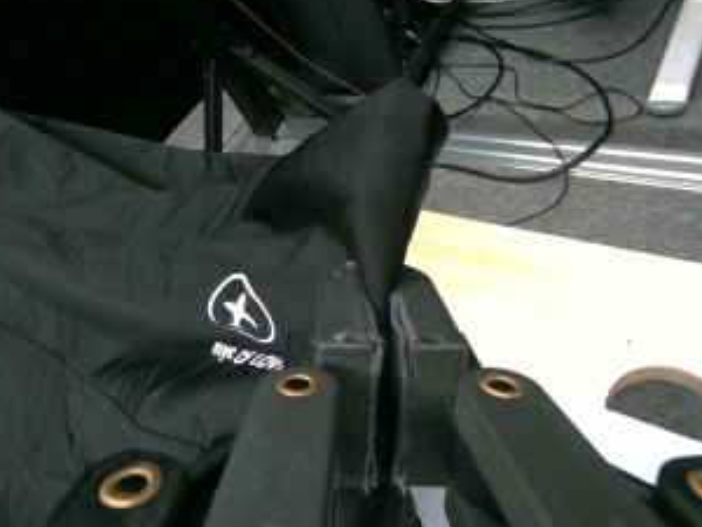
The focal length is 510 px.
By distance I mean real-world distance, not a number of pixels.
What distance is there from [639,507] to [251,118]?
64.23 inches

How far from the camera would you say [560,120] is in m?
1.26

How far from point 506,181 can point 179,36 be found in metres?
0.93

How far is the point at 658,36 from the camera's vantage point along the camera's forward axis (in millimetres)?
1280

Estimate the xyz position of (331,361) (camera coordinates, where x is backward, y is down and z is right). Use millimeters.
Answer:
(-77, 15, -3)

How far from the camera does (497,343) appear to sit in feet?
0.95

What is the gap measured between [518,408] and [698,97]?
4.481 ft

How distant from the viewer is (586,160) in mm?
1173

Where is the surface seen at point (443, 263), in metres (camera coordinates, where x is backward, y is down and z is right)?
(-0.330, 0.000, 0.058)

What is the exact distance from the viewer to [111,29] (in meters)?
1.17

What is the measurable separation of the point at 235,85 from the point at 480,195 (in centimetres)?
75.8

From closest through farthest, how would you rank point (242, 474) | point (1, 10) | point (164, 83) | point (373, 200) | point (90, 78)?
point (242, 474), point (373, 200), point (1, 10), point (90, 78), point (164, 83)

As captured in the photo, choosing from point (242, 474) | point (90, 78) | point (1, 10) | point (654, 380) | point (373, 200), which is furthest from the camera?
point (90, 78)

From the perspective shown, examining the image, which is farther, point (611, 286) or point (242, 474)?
point (611, 286)

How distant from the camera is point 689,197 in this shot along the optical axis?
105.0cm

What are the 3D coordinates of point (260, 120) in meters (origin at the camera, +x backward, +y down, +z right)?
(-1.573, -0.446, -0.283)

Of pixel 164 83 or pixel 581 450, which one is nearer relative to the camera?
pixel 581 450

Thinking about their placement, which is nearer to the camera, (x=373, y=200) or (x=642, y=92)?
(x=373, y=200)

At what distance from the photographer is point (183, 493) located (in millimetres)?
54

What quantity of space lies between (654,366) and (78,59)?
1.27 meters

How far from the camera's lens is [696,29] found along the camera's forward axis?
1210 mm

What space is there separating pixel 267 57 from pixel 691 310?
1353 millimetres

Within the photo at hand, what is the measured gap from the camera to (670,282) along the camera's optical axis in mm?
276
